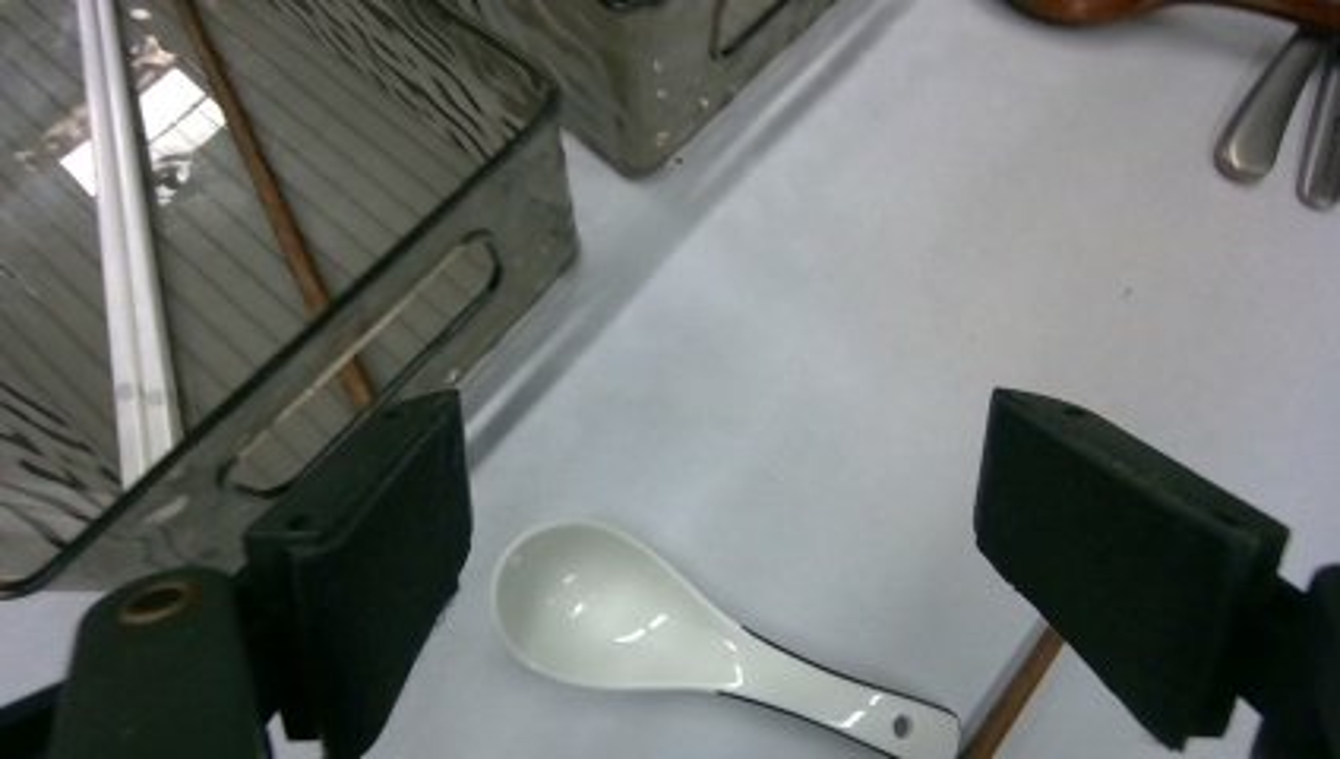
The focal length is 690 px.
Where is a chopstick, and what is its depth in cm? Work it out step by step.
Location: (137, 333)
Opposite edges: (99, 243), (149, 239)
Apparent size = sqrt((149 - 99)^2 + (243 - 239)^2) = 50 px
Real size: about 1.5 cm
Depth = focal length * real size / apparent size = 690 * 1.5 / 50 = 20.7 cm
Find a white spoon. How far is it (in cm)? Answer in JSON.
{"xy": [608, 621], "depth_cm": 18.9}
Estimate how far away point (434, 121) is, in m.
0.24
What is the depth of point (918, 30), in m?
0.27
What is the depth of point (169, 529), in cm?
14.4
